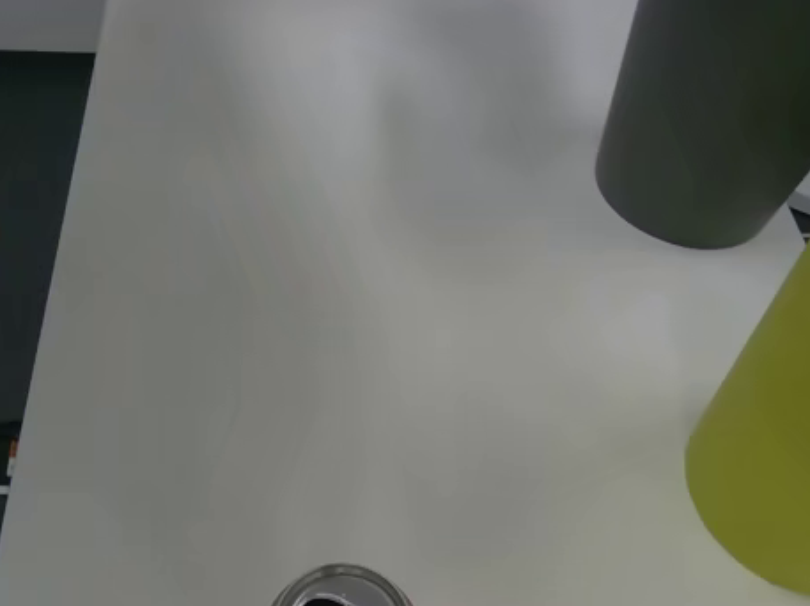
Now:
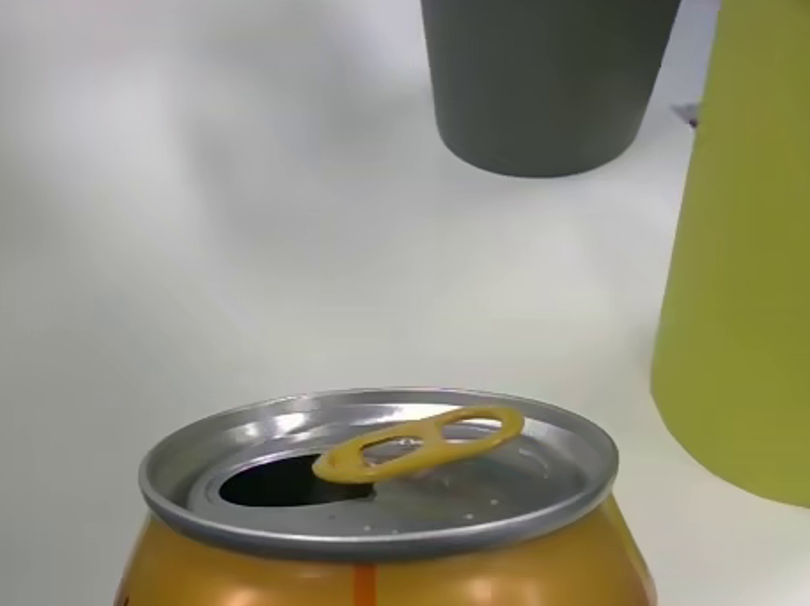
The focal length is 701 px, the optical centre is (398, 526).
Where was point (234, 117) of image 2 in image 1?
[428, 90]
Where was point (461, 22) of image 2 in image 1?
[651, 92]
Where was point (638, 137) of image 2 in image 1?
[760, 236]
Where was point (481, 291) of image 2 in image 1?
[583, 319]
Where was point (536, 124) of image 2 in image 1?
[679, 197]
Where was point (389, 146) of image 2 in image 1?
[550, 165]
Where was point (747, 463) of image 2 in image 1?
[740, 530]
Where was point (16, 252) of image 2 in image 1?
[211, 142]
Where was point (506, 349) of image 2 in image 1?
[586, 374]
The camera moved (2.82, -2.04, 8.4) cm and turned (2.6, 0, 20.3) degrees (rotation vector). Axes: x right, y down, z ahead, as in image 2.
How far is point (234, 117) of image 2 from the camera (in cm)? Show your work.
In image 1: (428, 90)
Lens distortion: small
Without the rotation = (428, 90) rotated by (-2.6, 0, -20.3) degrees = (284, 148)
Shift in x = 284 - 234 = 50 px
Pixels from centre = 284 - 398 = -114 px
Depth = (focal length × move right - pixels from centre × move ahead) / shift = (701 × 2.82 - (-114) × 8.4) / 50 = (1976.82 - (-957.6)) / 50 = 2934.42 / 50 = 58.7 cm
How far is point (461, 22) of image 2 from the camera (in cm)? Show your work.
In image 1: (651, 92)
Lens distortion: too large to triangulate
Estimated depth ≈ 44.2 cm
